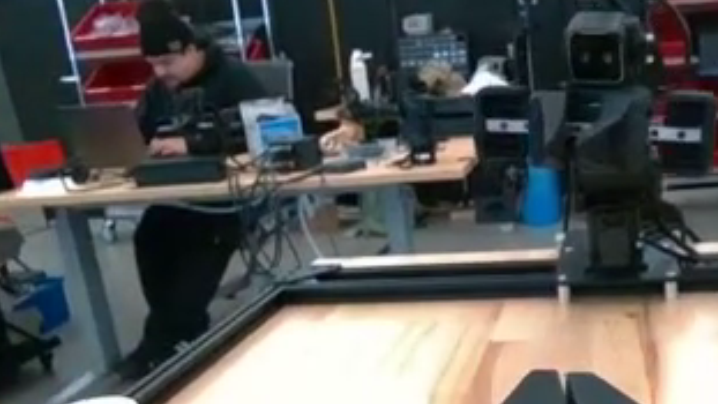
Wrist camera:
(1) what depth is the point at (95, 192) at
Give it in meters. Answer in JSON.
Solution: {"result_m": 2.432}
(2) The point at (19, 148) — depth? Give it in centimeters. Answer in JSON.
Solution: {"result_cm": 273.2}
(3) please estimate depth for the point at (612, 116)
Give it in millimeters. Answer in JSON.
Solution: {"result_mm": 539}
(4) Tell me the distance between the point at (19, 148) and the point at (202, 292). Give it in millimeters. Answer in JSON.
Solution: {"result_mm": 747}
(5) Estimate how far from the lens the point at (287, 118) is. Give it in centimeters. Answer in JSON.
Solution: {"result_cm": 259.0}
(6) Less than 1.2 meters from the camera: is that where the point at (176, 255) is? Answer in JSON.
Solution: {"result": false}
